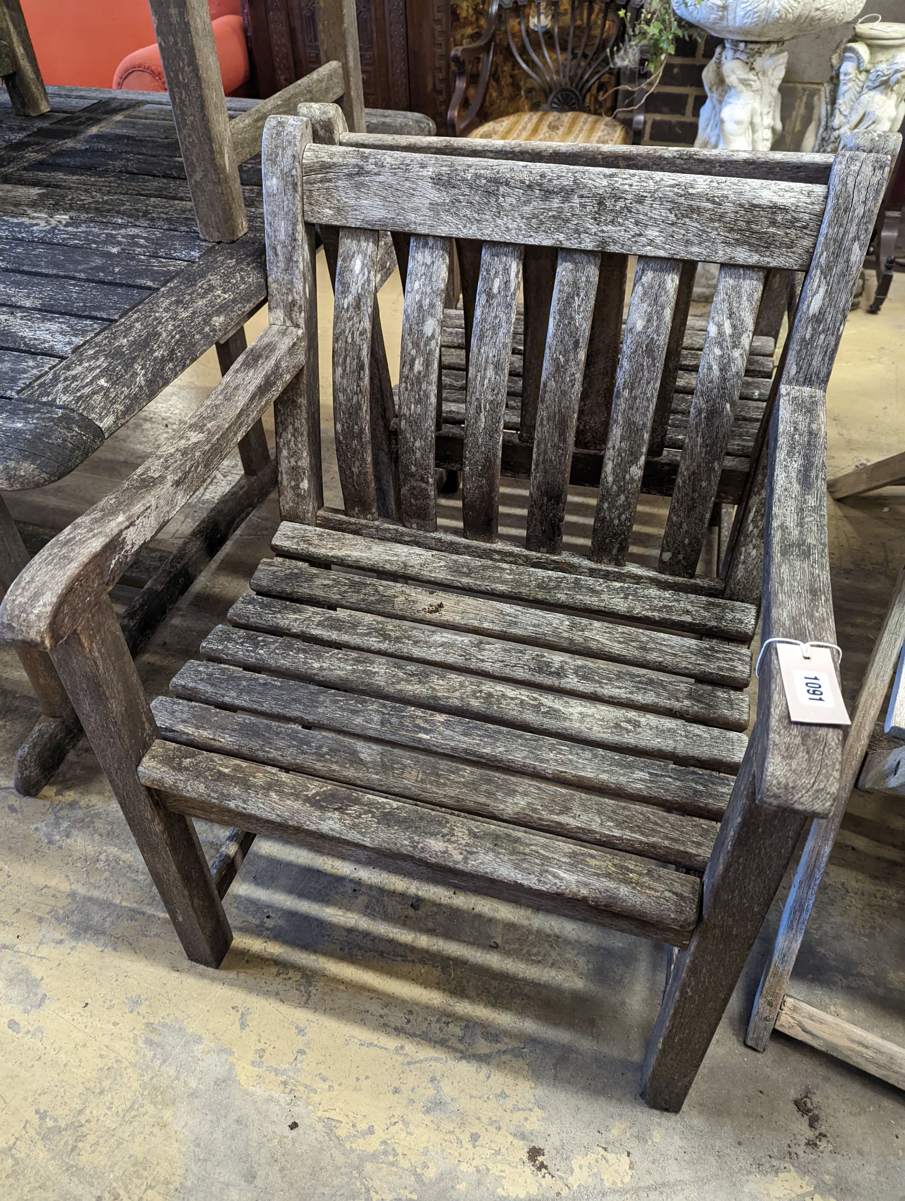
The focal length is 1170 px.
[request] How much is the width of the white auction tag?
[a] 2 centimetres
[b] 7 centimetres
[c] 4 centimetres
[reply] [c]
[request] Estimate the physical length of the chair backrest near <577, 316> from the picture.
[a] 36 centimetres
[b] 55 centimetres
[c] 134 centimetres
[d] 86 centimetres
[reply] [b]
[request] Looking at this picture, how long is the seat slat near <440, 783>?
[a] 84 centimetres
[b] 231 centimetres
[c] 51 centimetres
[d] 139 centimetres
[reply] [c]
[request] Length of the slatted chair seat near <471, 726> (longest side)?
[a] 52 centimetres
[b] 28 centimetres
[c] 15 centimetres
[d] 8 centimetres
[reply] [a]
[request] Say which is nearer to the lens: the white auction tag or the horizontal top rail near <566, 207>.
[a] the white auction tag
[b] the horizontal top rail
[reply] [a]
